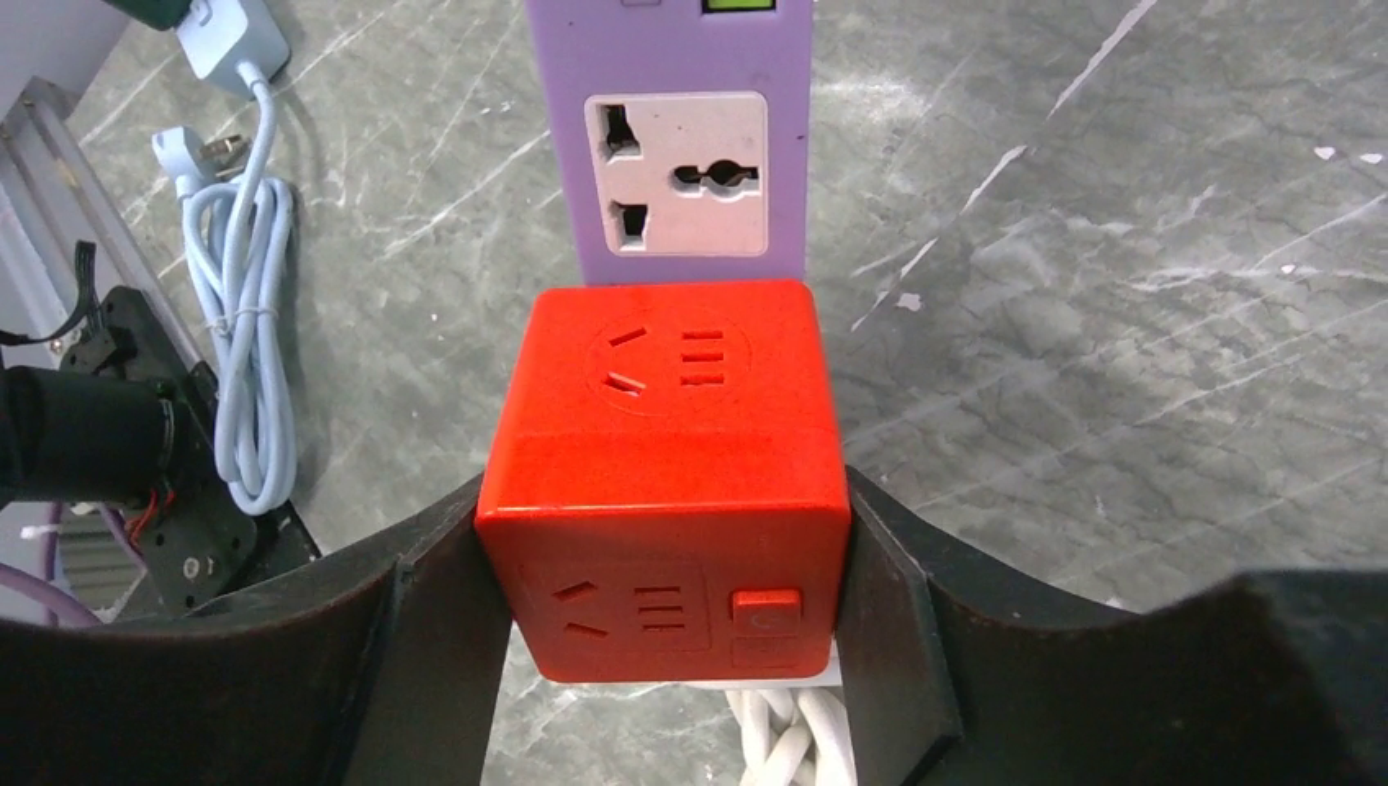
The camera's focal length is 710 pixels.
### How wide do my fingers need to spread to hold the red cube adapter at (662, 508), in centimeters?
Roughly 5.7 cm.

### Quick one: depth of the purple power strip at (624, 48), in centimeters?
Roughly 12.2 cm.

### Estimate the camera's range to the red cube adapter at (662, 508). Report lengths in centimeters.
Roughly 10.8 cm.

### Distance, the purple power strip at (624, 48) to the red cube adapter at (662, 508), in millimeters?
Roughly 78 mm.

